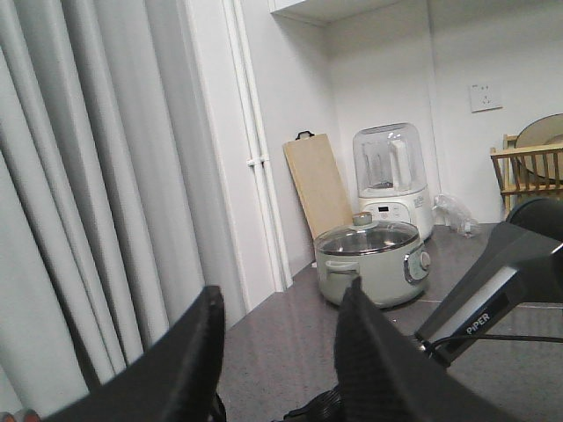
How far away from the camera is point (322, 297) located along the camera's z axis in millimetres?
1029

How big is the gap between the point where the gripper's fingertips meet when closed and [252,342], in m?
0.81

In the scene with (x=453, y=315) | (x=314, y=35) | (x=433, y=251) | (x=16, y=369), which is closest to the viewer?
(x=453, y=315)

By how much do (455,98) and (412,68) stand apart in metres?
0.17

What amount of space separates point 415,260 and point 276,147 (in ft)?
1.58

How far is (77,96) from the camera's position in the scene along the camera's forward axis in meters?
0.70

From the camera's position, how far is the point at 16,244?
61.1cm

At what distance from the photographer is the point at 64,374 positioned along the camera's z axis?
661mm

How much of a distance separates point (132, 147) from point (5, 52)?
24.5 cm

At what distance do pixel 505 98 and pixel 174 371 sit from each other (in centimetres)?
144.9

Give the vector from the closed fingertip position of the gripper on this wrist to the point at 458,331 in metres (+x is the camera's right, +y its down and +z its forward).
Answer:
(0.146, 0.081, 0.245)

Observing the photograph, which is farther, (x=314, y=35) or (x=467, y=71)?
(x=314, y=35)

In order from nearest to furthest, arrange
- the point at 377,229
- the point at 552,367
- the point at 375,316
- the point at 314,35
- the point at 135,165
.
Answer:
1. the point at 375,316
2. the point at 552,367
3. the point at 135,165
4. the point at 377,229
5. the point at 314,35

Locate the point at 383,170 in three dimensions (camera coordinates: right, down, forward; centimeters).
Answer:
(30.8, -7.1, 130.9)

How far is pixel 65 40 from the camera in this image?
0.68 meters

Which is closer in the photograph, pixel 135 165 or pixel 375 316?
pixel 375 316

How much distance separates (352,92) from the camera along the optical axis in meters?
1.51

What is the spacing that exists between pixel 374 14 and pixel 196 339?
59.65 inches

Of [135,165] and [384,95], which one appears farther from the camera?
[384,95]

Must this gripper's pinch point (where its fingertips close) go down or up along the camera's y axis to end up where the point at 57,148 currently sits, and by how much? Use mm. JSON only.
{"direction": "up", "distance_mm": 102}

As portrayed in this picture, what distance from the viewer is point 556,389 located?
23.56 inches

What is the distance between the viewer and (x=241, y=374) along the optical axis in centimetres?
77.2

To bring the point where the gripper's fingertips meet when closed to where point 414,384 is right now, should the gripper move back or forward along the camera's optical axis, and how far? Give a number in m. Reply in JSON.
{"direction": "back", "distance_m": 0.045}

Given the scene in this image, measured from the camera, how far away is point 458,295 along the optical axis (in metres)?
0.38

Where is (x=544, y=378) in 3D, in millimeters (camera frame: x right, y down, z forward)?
(376, 265, 626)

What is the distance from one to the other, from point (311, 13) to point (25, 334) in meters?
1.12

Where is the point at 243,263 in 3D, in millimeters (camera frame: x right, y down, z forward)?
(-92, 165, 1026)
